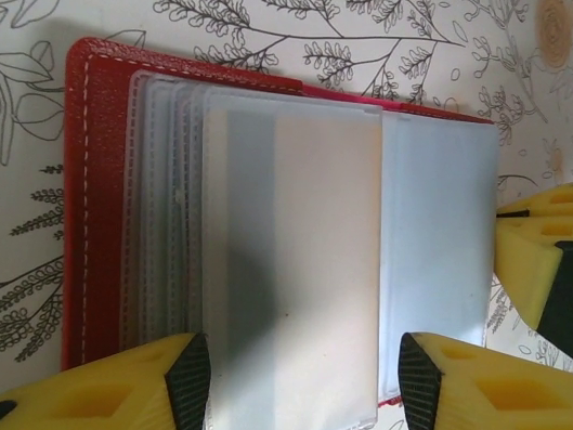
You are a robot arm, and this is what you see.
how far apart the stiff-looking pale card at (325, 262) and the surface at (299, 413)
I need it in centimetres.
4.0
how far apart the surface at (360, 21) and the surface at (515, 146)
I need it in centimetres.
10.6
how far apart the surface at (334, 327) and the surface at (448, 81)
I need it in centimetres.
10.6
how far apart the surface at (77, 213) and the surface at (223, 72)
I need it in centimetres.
4.8
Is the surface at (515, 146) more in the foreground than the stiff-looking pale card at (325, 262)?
no
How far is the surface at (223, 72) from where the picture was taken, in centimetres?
10.4
